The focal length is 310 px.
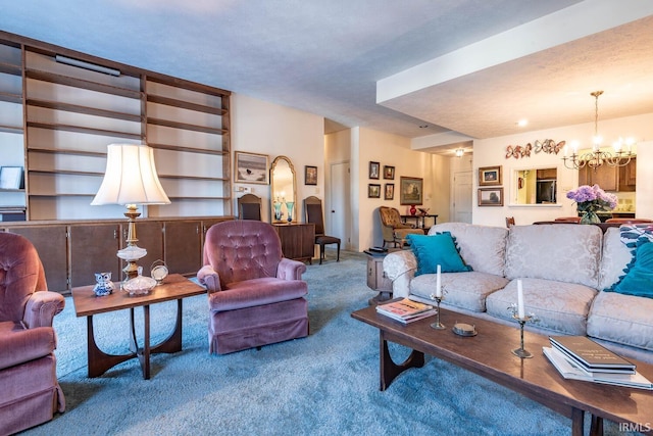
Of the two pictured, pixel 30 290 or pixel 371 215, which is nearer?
pixel 30 290

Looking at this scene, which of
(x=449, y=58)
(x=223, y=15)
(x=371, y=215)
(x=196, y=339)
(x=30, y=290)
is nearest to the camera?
(x=30, y=290)

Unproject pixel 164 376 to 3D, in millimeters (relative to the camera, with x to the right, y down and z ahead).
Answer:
(-982, 960, 1907)

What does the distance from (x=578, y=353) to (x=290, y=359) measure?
1577mm

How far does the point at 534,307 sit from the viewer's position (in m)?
2.00

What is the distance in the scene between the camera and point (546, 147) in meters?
5.84

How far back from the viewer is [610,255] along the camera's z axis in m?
2.28

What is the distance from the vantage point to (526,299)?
2053 millimetres

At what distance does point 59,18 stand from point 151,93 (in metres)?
1.46

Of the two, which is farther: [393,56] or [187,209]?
[187,209]

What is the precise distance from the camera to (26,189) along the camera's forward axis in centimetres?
338

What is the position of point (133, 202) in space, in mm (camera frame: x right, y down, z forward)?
(-1189, -94, 1932)

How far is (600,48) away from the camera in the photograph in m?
2.76

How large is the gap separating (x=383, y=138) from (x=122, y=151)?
613 cm

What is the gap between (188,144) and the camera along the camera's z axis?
15.6 feet

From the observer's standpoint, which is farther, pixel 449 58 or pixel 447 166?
pixel 447 166

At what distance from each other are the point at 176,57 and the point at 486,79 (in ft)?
11.7

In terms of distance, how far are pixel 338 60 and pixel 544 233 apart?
9.25 ft

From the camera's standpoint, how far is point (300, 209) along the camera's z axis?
5.96m

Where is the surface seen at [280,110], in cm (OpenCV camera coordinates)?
(-83, -190, 558)

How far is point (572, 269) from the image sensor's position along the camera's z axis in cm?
238

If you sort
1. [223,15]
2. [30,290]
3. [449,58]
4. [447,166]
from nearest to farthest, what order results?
[30,290] → [223,15] → [449,58] → [447,166]

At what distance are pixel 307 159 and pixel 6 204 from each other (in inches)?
165
